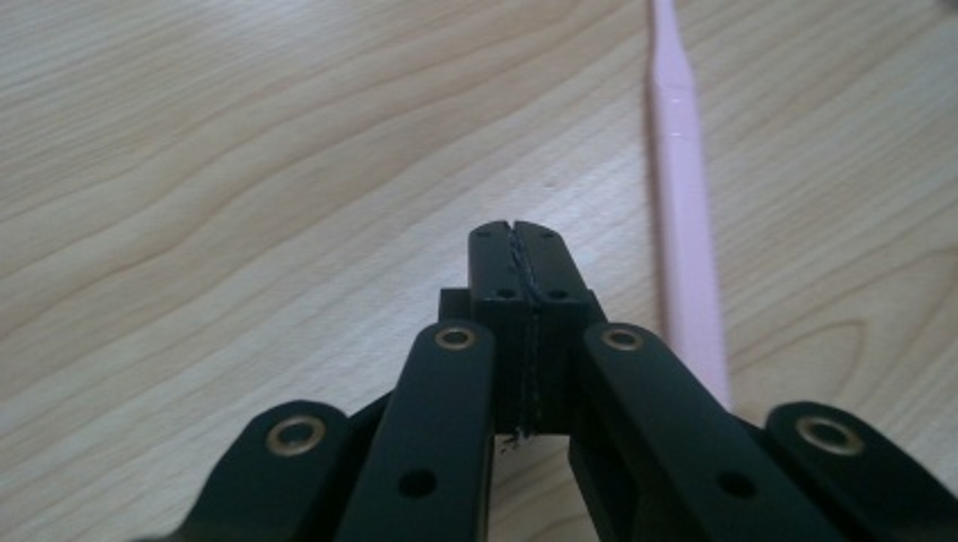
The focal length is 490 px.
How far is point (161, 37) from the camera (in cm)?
14.8
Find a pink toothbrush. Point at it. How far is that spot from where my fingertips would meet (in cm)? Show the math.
Where the fingertips would meet: at (522, 279), depth ≈ 11.2 cm
Pink toothbrush: at (692, 310), depth ≈ 12.4 cm
Ahead = object depth - fingertip depth = 12.4 - 11.2 = 1.2 cm
Right of the fingertips ≈ 4.4 cm
Down from the fingertips ≈ 0.8 cm
Straight-line distance = √(ahead² + right² + down²) = √(1.2² + 4.4² + 0.8²) = 4.6 cm
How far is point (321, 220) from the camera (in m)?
0.128
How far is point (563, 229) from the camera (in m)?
0.131
